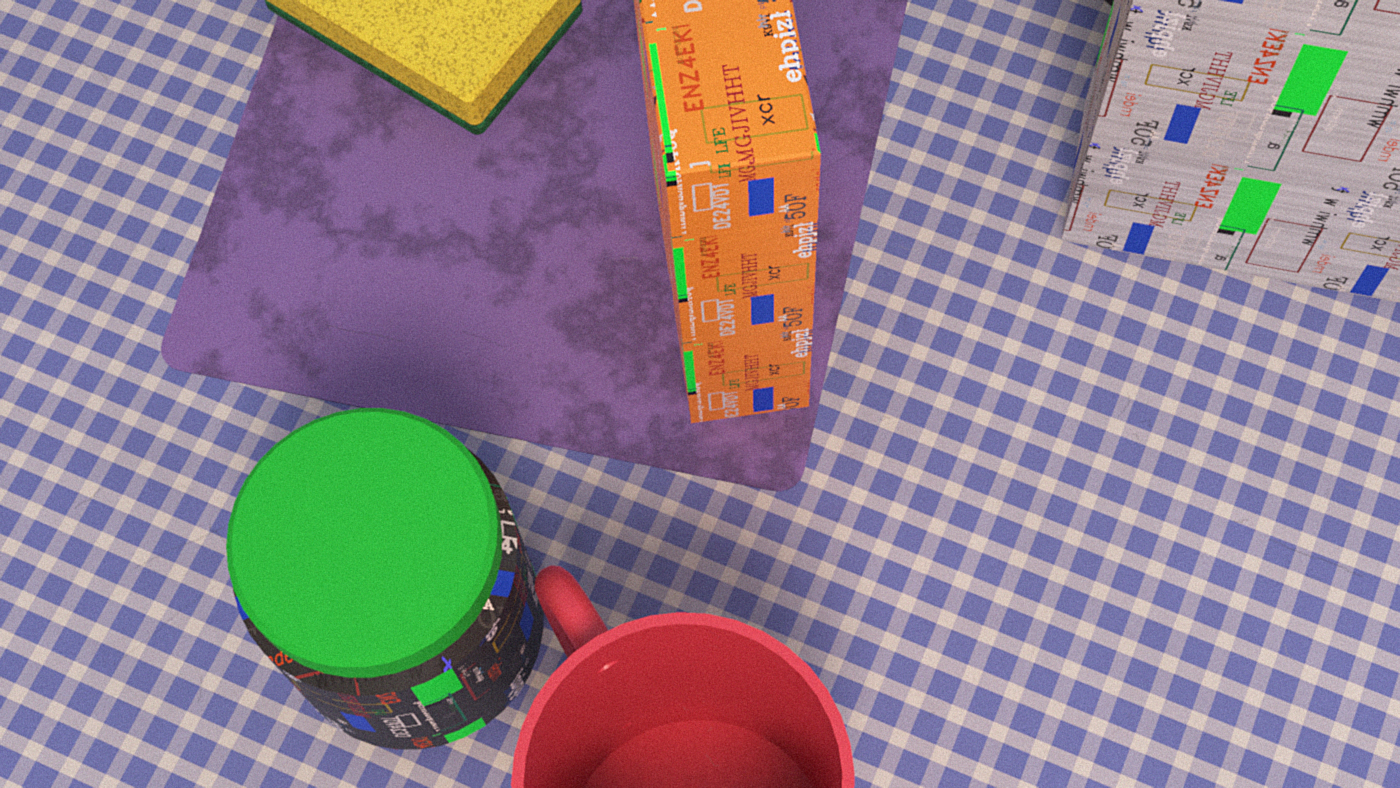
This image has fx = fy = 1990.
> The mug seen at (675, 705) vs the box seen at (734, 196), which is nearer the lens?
box
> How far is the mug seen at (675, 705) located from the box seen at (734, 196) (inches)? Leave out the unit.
6.5
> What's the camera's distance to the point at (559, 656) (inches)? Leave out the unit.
24.3
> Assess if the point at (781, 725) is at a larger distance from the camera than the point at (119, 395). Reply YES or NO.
NO
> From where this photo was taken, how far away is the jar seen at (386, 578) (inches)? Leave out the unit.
20.8
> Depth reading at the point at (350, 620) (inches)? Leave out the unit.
20.6
